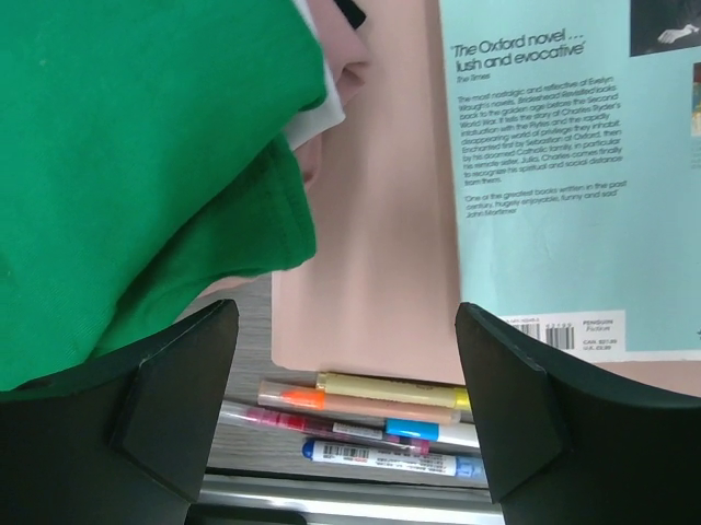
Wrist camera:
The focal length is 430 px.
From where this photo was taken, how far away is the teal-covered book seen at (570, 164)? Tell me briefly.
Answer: Around 18.9 centimeters.
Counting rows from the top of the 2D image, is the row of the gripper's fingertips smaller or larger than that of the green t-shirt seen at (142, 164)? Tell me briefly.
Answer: The row number is larger for the gripper's fingertips.
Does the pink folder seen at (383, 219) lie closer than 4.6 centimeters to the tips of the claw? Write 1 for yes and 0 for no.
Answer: 0
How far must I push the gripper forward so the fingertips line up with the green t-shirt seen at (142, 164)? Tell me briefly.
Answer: 1.1 centimeters forward.
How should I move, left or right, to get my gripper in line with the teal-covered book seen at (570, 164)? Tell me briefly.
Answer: Right, no doubt.
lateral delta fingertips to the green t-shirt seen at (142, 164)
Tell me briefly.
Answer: About 5.3 centimeters left.
